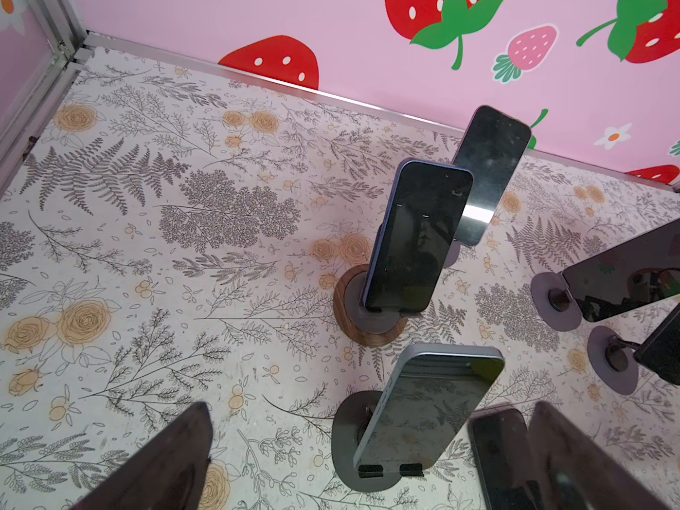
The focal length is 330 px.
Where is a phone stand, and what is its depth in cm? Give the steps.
Position in the image: (371, 328)
Endpoints: (338, 281), (395, 338)
Size in the image = √((395 − 338)² + (338 − 281)²) = 81 px
Real size ≈ 9.1 cm
Depth = focal length × real size ÷ size in the image = 330 × 9.1 ÷ 81 = 37.1 cm
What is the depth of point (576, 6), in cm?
45.3
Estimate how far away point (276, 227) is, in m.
0.41
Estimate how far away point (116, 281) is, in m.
0.33
